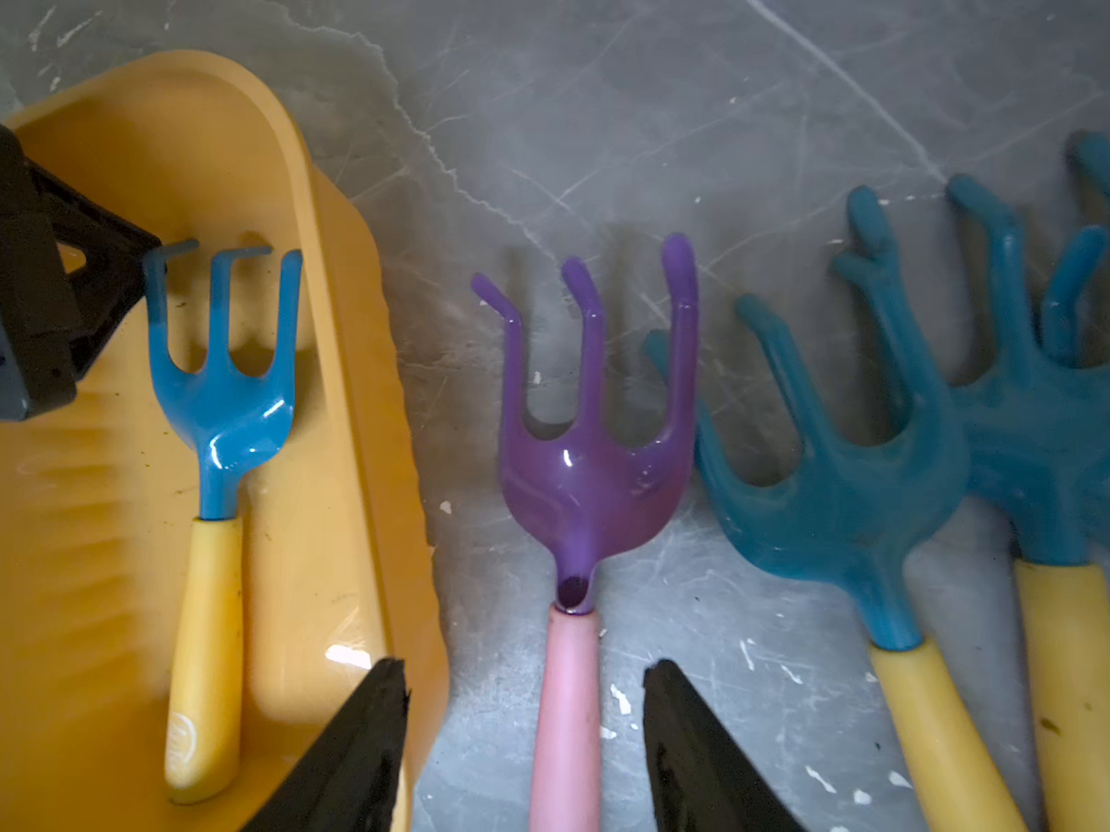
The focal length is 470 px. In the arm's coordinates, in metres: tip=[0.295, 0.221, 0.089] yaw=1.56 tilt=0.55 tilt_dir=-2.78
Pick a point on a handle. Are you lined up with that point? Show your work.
Handle: at (967, 801)
Spot straight below the gripper: (560, 585)
Offset right in the picture ≈ 0.118 m
Offset up in the picture ≈ -0.051 m
Picture right, in the arm's axes = (cos(yaw), sin(yaw)) = (cos(1.56), sin(1.56)) = (0.011, 1.000)
Picture up, in the arm's axes = (-sin(yaw), cos(yaw)) = (-1.000, 0.011)
Move = offset right × picture right + offset up × picture up = 0.118 × (0.011, 1.000) + (-0.051) × (-1.000, 0.011) = (0.052, 0.117) m
Target = tip + move = (0.295, 0.221) + (0.052, 0.117) = (0.347, 0.338) m
Length of the move = √(0.052² + 0.117²) = 0.128 m
Lined up (within 0.02 m)? 0.128 ≥ 0.02, so no
